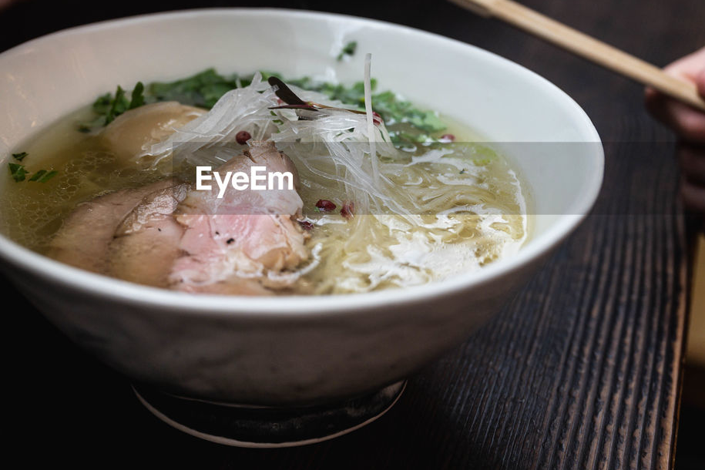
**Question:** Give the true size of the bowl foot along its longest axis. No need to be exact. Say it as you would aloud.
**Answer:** eight centimetres

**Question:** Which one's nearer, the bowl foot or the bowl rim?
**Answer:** the bowl rim

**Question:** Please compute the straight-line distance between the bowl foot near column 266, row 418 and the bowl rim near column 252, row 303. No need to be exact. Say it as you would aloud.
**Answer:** eight centimetres

